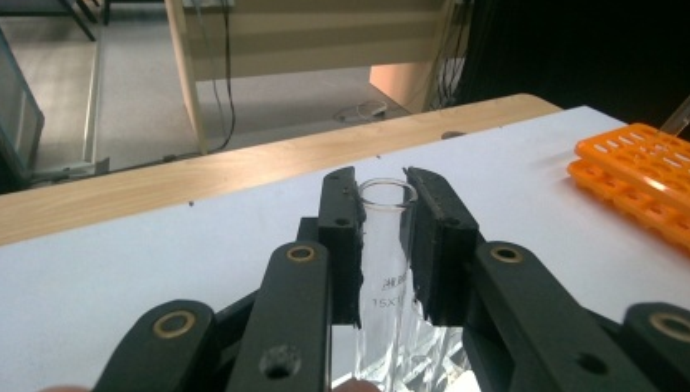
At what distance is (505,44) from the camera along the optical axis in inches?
51.56

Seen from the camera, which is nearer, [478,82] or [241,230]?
[241,230]

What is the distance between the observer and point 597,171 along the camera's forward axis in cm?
37.4

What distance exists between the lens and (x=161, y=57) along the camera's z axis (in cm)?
251.9

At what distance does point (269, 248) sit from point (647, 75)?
116.9 centimetres

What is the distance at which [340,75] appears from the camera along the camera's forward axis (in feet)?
7.844

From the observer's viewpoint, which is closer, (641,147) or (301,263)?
(301,263)

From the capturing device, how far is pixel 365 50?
1621 millimetres

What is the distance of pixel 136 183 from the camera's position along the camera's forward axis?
0.365 metres

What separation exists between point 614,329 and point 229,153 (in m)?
0.407

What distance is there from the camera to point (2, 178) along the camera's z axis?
111.6cm

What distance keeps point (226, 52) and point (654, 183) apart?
1.378 metres

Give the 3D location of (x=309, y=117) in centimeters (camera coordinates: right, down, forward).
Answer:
(-18.7, -41.4, 189.2)

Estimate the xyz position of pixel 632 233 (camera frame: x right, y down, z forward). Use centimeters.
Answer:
(26.9, 3.5, 33.4)

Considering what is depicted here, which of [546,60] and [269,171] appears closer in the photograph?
[269,171]

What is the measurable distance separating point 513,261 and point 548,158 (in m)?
0.421

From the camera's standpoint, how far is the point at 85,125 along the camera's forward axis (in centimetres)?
171.5
